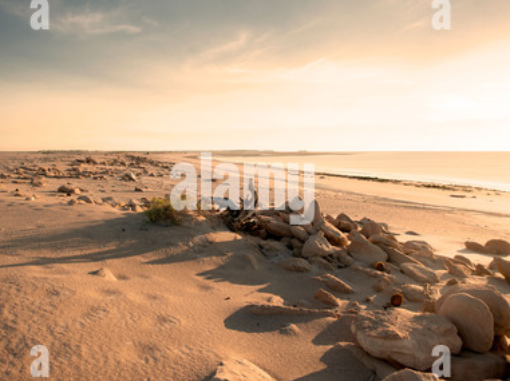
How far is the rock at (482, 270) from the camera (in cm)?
569.5
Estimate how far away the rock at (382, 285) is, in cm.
464.1
